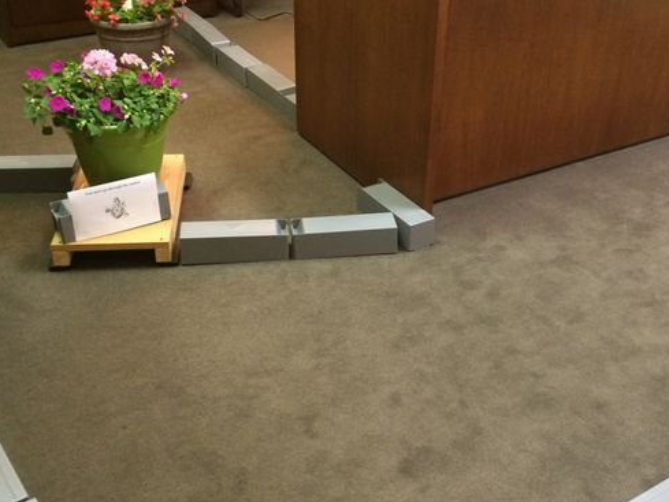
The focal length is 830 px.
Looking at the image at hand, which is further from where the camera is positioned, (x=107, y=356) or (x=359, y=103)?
(x=359, y=103)

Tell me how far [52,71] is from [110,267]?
0.54m

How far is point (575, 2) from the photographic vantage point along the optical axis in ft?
7.70

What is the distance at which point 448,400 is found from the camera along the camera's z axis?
1788 mm

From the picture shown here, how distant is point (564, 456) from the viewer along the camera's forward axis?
165 centimetres

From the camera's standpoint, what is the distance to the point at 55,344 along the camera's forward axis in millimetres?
1955

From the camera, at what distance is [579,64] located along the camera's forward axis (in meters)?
2.48

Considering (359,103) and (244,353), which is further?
(359,103)

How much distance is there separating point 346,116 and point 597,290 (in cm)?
95

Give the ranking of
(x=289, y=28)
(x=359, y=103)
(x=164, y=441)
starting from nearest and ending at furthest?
(x=164, y=441), (x=359, y=103), (x=289, y=28)

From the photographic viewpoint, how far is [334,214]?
2.44 metres

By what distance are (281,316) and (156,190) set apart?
492mm

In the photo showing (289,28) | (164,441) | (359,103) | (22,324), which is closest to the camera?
(164,441)

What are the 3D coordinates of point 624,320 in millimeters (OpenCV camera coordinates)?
(717, 173, 2016)

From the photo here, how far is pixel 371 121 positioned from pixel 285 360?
0.88 m

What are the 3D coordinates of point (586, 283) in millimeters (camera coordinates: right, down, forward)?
(661, 87, 2146)

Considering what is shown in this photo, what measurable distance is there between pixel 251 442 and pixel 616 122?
5.62 feet

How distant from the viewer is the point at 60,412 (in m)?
1.77

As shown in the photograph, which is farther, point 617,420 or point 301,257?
point 301,257

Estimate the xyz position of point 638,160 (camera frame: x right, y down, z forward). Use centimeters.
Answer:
(103, -31, 275)

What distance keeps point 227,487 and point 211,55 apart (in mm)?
2280

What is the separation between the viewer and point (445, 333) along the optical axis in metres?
1.98

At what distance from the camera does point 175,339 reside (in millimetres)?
1960
